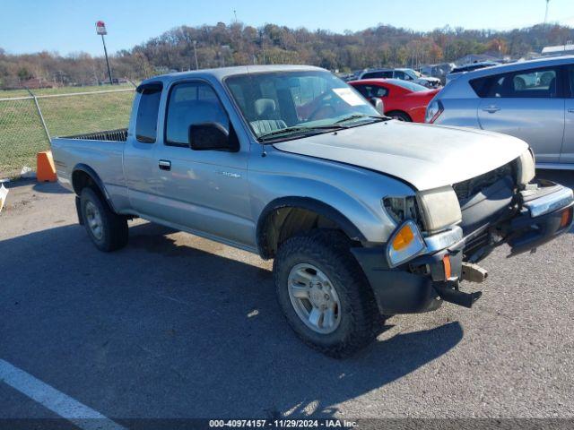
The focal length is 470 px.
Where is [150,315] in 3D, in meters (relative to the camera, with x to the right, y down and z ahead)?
(-1.18, 0.87, 4.02)

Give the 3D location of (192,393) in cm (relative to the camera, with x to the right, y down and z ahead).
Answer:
(-60, 114, 296)

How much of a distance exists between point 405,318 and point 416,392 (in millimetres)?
854

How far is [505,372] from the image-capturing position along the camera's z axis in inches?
114

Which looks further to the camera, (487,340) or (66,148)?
(66,148)

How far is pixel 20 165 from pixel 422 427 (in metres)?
12.8

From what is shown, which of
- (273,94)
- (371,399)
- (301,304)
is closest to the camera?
(371,399)

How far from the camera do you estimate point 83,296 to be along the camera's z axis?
4.51 meters

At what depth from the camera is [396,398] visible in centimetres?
276

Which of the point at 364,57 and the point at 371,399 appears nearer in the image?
the point at 371,399

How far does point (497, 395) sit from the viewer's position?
8.84 feet

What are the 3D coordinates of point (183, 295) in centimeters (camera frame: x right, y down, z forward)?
(-97, 75, 436)

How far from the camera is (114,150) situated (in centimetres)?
498

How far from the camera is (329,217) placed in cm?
292

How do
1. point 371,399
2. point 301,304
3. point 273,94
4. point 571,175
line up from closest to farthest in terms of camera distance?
1. point 371,399
2. point 301,304
3. point 273,94
4. point 571,175

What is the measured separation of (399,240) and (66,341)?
276cm

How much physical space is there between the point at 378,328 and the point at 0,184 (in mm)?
9958

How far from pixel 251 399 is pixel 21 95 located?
117 feet

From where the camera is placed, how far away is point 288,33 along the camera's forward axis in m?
44.9

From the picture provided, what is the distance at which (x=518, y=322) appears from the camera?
3.39 m

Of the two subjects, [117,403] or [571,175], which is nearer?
[117,403]

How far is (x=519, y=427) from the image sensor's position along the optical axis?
96.4 inches

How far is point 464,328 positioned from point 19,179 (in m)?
10.4
